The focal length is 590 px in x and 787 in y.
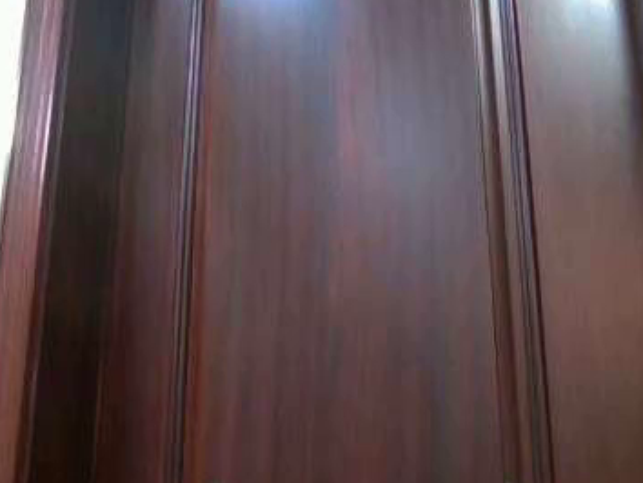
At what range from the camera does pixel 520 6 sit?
674 millimetres

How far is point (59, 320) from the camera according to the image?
0.752 metres

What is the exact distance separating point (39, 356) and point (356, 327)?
38.7cm

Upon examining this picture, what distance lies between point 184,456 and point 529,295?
1.380ft

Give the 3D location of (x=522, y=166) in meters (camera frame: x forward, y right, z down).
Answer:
(0.623, 0.211, -0.059)

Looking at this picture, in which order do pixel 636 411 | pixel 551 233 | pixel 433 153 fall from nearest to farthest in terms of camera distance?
pixel 636 411 → pixel 551 233 → pixel 433 153

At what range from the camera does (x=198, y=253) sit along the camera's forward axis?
780mm

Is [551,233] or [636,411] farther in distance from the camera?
[551,233]

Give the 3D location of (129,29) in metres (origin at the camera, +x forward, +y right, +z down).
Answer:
(0.942, -0.294, -0.242)

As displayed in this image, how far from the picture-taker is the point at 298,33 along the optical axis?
2.647 ft

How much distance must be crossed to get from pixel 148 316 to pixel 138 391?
74 millimetres

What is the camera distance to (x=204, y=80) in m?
0.855

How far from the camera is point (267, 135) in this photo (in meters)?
0.784

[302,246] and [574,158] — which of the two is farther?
[302,246]

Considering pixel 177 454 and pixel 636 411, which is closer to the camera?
pixel 636 411

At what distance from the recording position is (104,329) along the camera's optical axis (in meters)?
0.807

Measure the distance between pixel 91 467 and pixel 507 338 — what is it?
1.740 ft

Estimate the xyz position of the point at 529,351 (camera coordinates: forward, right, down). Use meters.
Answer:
(0.570, 0.204, 0.081)

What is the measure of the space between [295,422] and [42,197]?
393mm

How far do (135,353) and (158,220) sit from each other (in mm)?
140

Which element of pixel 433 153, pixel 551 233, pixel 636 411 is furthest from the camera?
pixel 433 153

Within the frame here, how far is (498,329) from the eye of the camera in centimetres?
59.1

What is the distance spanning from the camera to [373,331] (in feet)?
2.130
